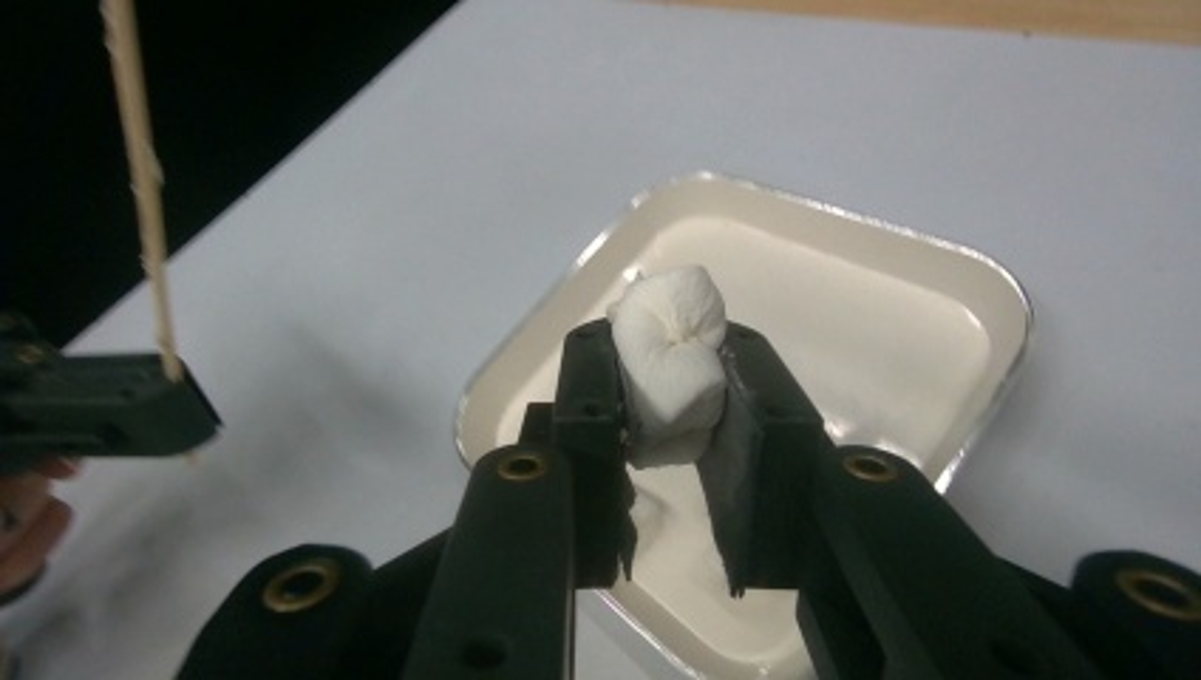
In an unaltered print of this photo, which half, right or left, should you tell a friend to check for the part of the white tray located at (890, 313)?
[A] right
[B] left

A

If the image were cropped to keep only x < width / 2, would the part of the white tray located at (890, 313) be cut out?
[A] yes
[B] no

A

